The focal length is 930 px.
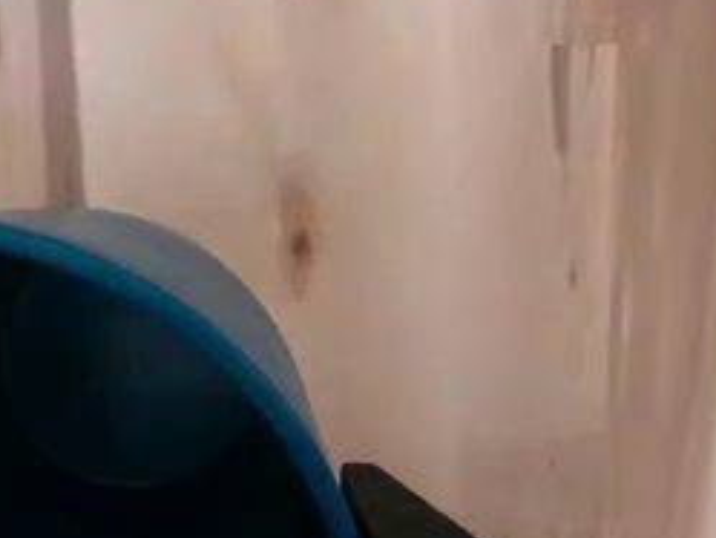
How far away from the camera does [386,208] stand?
0.235 m

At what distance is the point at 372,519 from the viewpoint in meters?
0.087

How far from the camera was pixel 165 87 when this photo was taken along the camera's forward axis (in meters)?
0.217

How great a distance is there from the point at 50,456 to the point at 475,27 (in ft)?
0.470

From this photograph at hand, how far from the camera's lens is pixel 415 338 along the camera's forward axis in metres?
0.241

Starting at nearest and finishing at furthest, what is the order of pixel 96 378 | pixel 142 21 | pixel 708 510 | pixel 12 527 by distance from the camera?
1. pixel 12 527
2. pixel 96 378
3. pixel 142 21
4. pixel 708 510

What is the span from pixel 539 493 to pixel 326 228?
0.308ft

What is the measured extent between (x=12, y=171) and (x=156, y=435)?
75 mm

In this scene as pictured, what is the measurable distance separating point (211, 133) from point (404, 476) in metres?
0.101

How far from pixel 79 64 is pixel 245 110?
1.57 inches

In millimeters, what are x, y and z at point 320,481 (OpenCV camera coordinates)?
(-3, 19, 80)

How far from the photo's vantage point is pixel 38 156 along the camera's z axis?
0.689 feet

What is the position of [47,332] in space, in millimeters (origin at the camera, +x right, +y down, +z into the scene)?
(-60, 12, 173)

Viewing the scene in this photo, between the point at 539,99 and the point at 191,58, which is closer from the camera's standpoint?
the point at 191,58

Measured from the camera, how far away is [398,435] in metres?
0.243

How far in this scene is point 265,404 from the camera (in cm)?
7.8

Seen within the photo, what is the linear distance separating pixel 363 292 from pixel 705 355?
0.325ft

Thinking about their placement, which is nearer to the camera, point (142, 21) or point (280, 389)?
point (280, 389)

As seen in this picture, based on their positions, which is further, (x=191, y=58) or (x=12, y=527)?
(x=191, y=58)

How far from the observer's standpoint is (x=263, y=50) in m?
0.223

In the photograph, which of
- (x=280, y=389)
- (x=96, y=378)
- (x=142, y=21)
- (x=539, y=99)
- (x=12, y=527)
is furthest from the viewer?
(x=539, y=99)

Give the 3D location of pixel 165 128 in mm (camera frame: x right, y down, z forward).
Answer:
(-46, -33, 218)

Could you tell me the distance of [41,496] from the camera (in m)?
0.165
